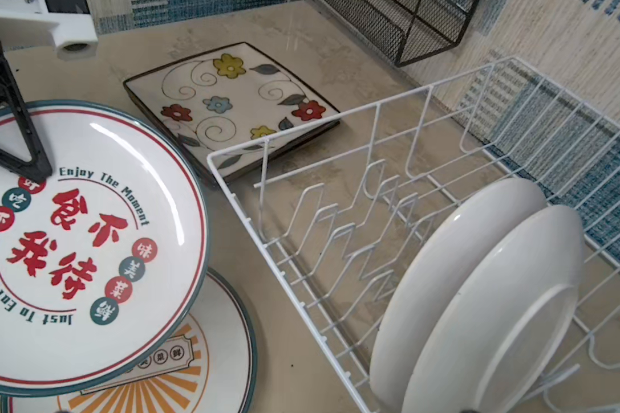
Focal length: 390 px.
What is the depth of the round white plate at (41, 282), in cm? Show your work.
Physical span ≈ 15.9 cm
Opposite edges: (7, 171), (105, 380)
Span in pixels = sqrt((105 - 7)^2 + (380 - 171)^2) = 231 px
Depth = focal length * physical span / span in pixels = 390 * 15.9 / 231 = 26.8 cm
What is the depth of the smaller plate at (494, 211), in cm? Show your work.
Physical span ≈ 16.4 cm
Opposite edges: (371, 385), (518, 178)
Span in pixels = sqrt((518 - 371)^2 + (385 - 178)^2) = 254 px
Depth = focal length * physical span / span in pixels = 390 * 16.4 / 254 = 25.2 cm
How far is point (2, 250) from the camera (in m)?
0.266
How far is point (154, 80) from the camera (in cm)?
51.8
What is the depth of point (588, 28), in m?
0.460
